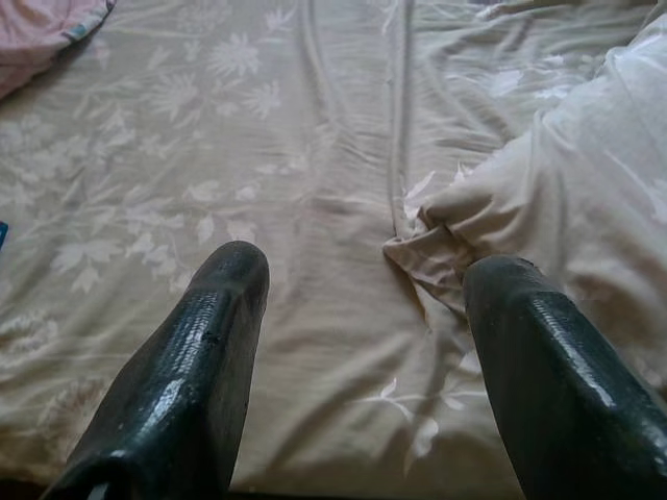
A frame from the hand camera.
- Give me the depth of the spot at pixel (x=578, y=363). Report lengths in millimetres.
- Somewhere near 60 millimetres.
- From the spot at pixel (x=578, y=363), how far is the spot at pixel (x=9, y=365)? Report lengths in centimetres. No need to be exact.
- 51 centimetres
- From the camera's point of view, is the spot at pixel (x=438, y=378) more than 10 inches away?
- yes
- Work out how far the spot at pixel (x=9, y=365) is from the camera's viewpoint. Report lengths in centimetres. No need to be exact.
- Roughly 41 centimetres from the viewpoint.
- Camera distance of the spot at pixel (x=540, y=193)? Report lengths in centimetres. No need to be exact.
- Somewhere near 35 centimetres.
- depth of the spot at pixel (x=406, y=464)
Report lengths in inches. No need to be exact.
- The camera is 14 inches from the spot at pixel (x=406, y=464).
